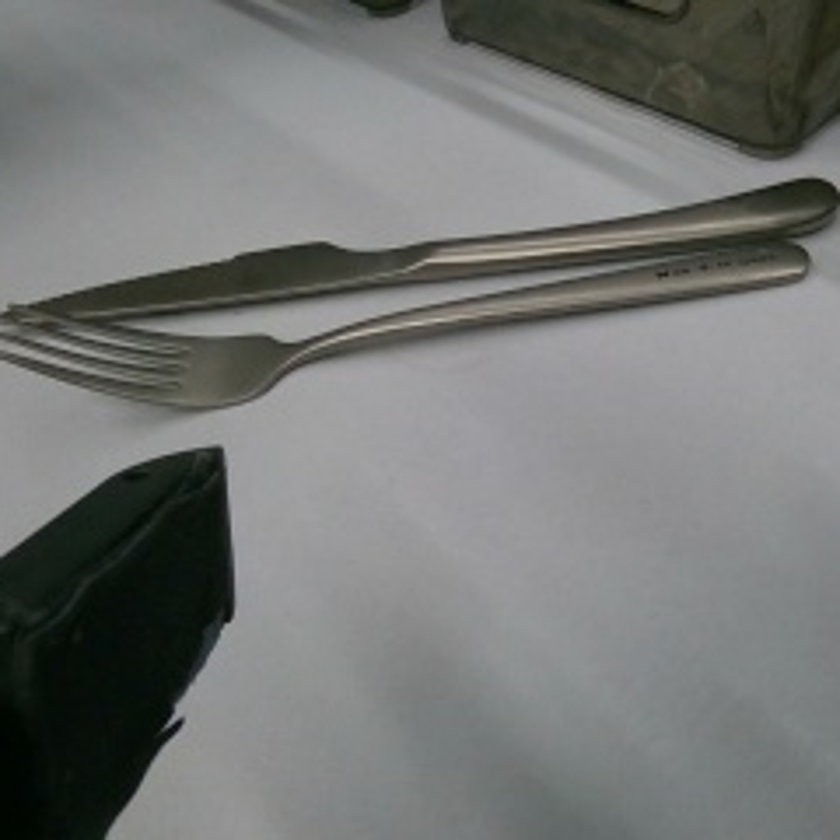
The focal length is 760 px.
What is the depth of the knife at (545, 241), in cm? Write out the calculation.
Physical span ~ 21.9 cm
Edges: (36, 307), (838, 204)
Apparent span = sqrt((838 - 36)**2 + (307 - 204)**2) = 809 px
Depth = focal length * physical span / apparent span = 760 * 21.9 / 809 = 20.6 cm
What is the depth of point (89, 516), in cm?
6.9
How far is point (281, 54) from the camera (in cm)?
30.2
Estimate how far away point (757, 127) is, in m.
0.21
